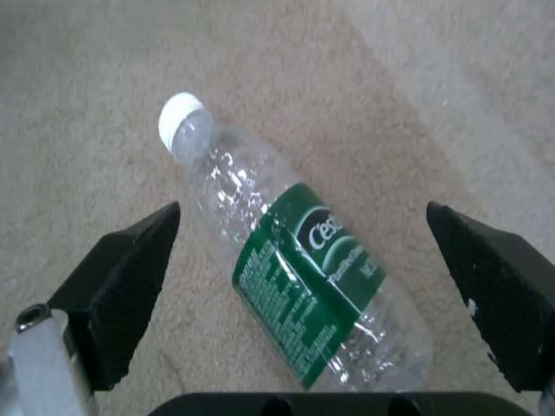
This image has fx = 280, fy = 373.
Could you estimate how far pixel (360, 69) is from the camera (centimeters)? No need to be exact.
about 21cm

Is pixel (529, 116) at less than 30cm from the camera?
yes

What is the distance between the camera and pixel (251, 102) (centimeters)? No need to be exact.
about 22cm

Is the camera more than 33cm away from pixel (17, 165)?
no

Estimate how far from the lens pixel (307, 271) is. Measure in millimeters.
about 138mm

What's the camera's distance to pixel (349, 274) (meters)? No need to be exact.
about 0.14m

